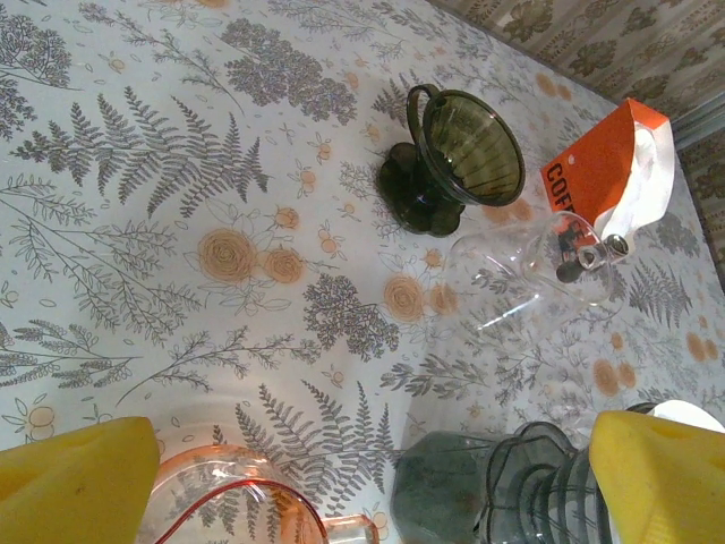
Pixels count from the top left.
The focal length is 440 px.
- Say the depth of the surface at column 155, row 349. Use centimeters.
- It's 26.6 cm away.
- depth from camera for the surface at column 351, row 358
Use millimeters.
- Looks like 329 mm.
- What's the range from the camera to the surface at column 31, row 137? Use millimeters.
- That's 270 mm.
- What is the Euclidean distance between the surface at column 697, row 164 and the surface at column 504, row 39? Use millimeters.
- That's roughly 465 mm.
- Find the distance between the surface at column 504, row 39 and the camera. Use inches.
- Maybe 24.9 in.
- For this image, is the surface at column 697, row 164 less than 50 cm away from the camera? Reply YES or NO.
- NO
